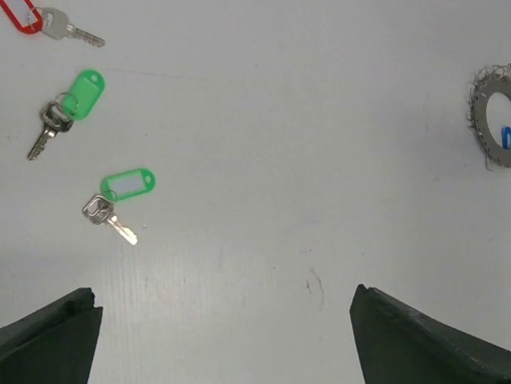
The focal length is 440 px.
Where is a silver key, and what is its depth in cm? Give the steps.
Position in the image: (96, 210)
Edge pixels: (89, 200), (133, 244)
Apparent size = sqrt((133 - 89)^2 + (244 - 200)^2) = 62 px
Actual size ≈ 5.2 cm
Depth = focal length * actual size / apparent size = 440 * 5.2 / 62 = 36.9 cm
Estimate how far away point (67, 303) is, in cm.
12.2
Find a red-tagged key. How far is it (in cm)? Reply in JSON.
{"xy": [29, 21], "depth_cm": 35.1}
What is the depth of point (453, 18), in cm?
59.4
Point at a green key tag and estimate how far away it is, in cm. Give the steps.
Position in the image: (130, 184)
Edge pixels: (102, 191), (153, 178)
Apparent size = sqrt((153 - 102)^2 + (191 - 178)^2) = 53 px
Actual size ≈ 4.7 cm
Depth = focal length * actual size / apparent size = 440 * 4.7 / 53 = 39.0 cm
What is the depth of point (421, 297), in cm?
53.9
